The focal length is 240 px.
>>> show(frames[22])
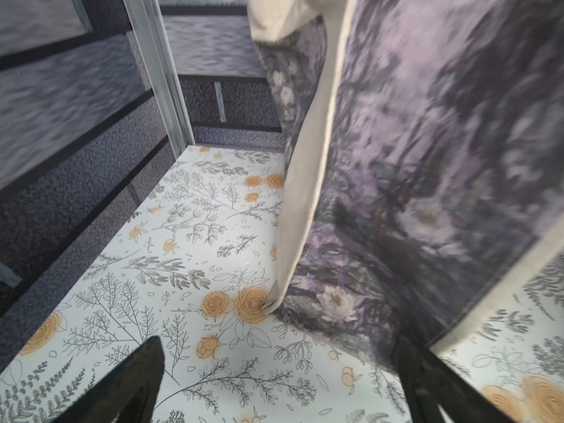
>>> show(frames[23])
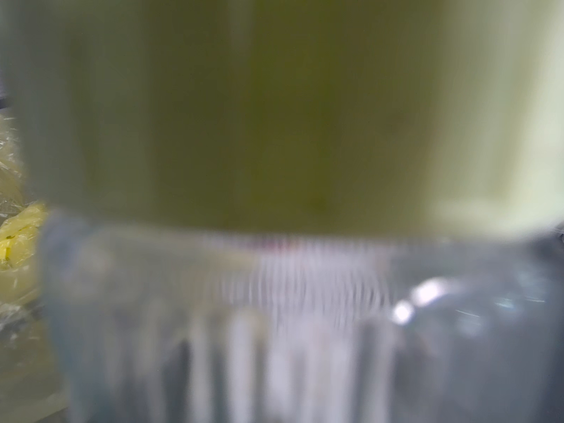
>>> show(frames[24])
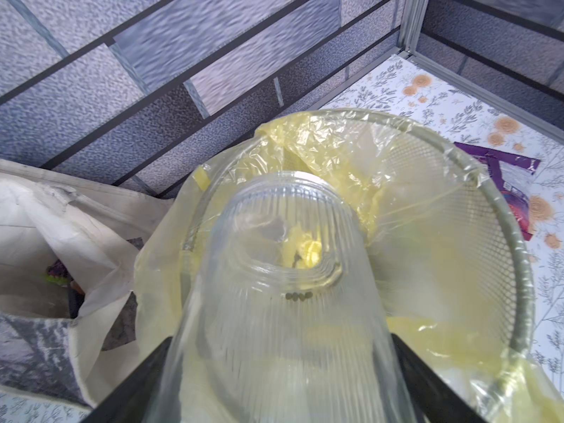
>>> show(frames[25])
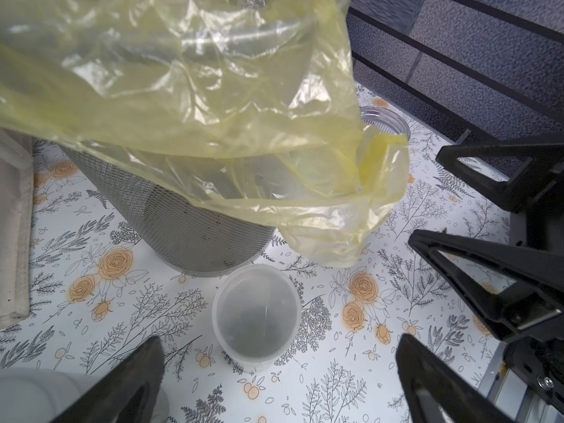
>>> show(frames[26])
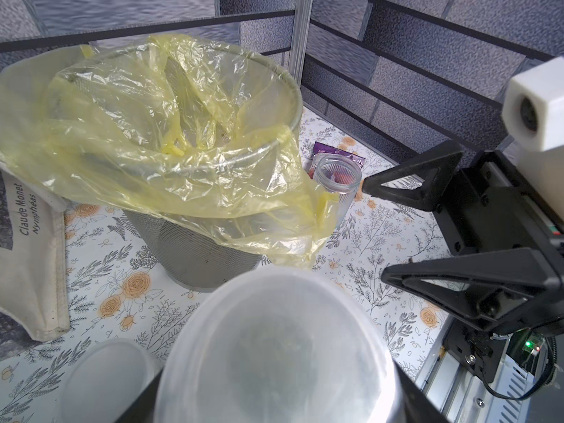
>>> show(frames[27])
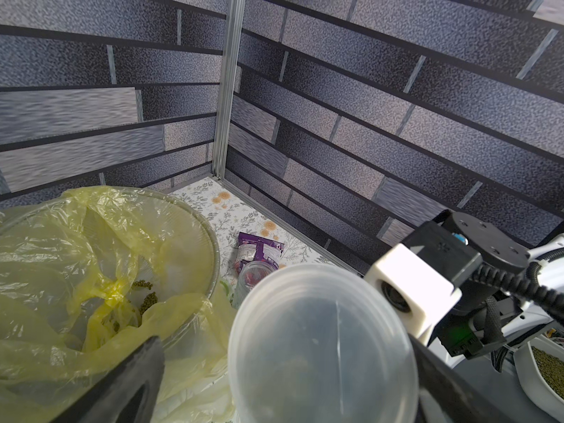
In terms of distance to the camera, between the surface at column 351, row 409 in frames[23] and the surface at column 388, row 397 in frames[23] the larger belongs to the surface at column 351, row 409 in frames[23].
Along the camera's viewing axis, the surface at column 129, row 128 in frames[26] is 26.0 centimetres out.
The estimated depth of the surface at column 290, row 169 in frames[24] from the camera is 22.4 centimetres.
